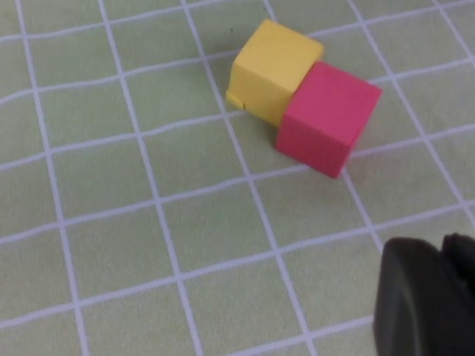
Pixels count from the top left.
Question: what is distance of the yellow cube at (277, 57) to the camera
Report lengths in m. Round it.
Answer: Roughly 0.35m

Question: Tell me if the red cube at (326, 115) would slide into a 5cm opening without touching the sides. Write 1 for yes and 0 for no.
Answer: 1

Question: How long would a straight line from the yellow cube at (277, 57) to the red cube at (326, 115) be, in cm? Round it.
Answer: Roughly 4cm

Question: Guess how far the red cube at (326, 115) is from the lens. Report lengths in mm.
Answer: Roughly 327mm

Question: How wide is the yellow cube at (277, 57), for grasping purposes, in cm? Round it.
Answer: Roughly 3cm

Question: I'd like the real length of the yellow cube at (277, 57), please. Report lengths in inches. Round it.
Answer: Roughly 2in

